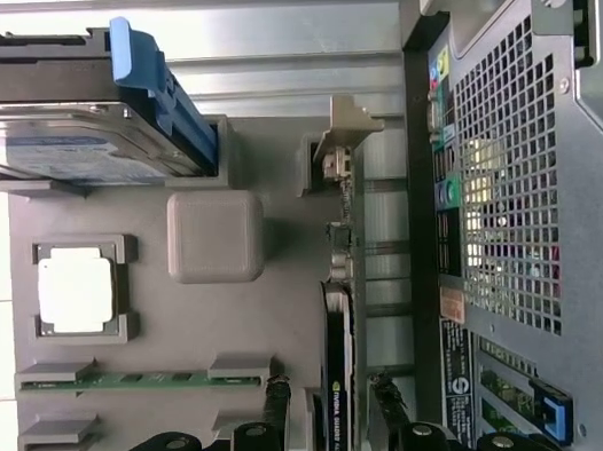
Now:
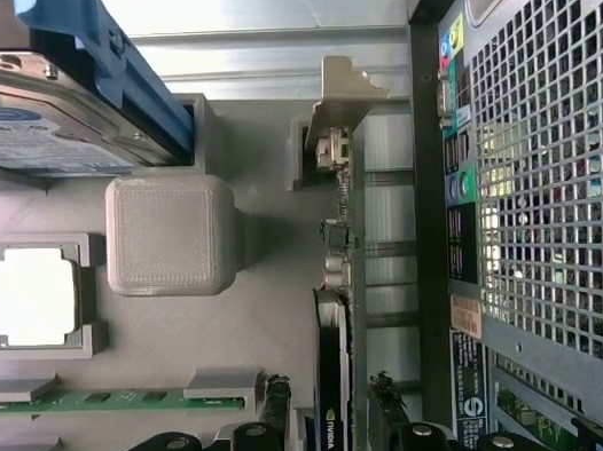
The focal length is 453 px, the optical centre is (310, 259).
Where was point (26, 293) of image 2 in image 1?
[70, 287]
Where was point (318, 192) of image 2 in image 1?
[323, 198]
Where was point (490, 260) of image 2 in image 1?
[472, 256]
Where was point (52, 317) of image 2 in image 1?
[92, 307]
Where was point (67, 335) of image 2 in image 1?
[105, 324]
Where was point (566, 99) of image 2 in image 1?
[524, 127]
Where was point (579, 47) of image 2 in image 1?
[532, 88]
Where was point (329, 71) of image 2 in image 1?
[337, 107]
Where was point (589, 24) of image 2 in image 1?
[538, 72]
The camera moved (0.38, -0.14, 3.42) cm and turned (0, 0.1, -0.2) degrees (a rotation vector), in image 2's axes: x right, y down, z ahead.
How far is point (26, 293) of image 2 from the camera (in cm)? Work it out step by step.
Same point in image 1: (70, 287)
Lens distortion: small
With the camera's turn undone = (70, 287) rotated by (0, -0.1, 0.2) degrees = (69, 286)
Shift in x = 69 - 26 = 43 px
Pixels from centre = 69 - 310 = -241 px
Depth = (focal length * move right - pixels from centre * move ahead) / shift = (453 * 0.38 - (-241) * 3.42) / 43 = (172.14 - (-824.22)) / 43 = 996.36 / 43 = 23.2 cm
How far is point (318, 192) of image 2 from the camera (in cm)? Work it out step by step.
Same point in image 1: (323, 198)
Lens distortion: small
With the camera's turn undone = (323, 198) rotated by (0, -0.1, 0.2) degrees = (322, 198)
Shift in y = 198 - 192 = 6 px, too small to triangulate
Depth by eye ~ 24.6 cm
